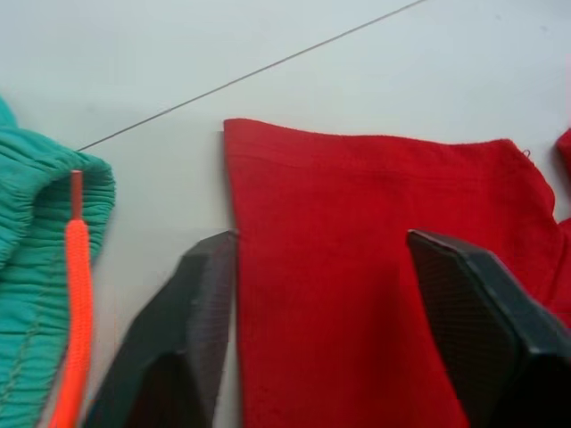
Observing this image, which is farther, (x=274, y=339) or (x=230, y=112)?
(x=230, y=112)

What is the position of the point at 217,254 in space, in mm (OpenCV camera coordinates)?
(-15, 9, 82)

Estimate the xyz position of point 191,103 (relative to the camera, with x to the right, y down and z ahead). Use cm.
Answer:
(-3.4, -4.0, 12.8)

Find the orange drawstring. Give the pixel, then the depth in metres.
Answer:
(77, 276), 0.088 metres

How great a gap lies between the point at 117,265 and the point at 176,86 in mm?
72

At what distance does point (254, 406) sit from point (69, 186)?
75 millimetres

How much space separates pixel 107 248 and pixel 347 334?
7.1cm

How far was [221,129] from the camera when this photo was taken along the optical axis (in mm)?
123

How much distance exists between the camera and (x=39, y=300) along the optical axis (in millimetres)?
83

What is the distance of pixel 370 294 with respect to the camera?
10.3 centimetres

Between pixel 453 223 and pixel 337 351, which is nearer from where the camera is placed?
pixel 337 351

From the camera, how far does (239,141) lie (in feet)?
0.394

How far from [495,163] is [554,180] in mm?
26

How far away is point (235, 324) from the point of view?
93 mm

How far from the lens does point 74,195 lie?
9.2cm

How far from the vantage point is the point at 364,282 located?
4.13 inches

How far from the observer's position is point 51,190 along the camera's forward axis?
94mm
